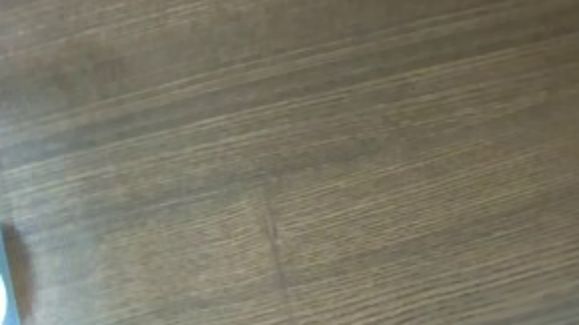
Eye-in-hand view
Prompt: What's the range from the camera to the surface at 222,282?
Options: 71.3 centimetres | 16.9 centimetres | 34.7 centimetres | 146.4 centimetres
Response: 34.7 centimetres

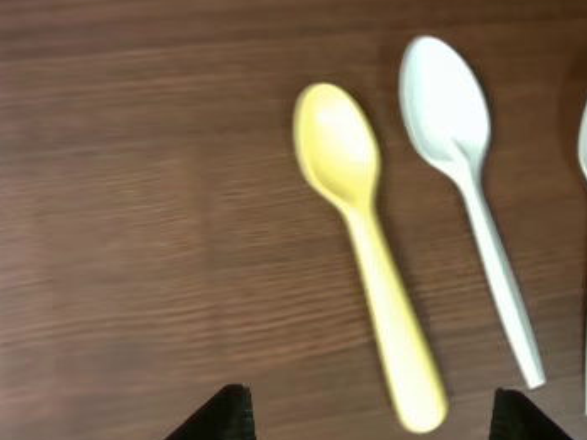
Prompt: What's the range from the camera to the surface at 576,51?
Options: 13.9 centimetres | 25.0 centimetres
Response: 25.0 centimetres

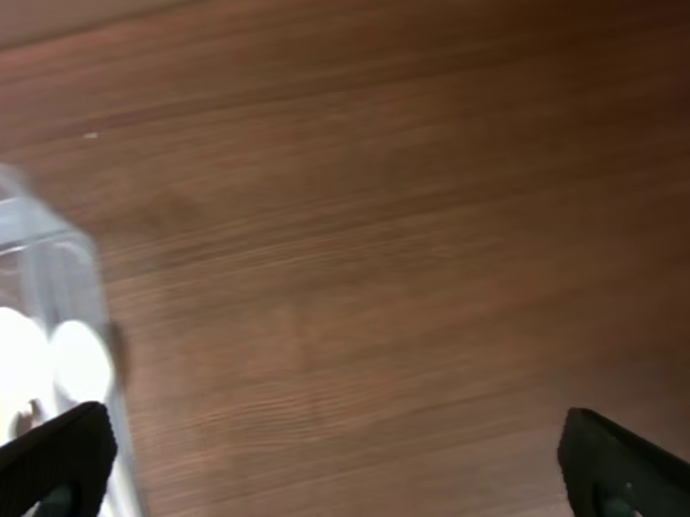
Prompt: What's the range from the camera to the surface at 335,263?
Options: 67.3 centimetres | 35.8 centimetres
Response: 35.8 centimetres

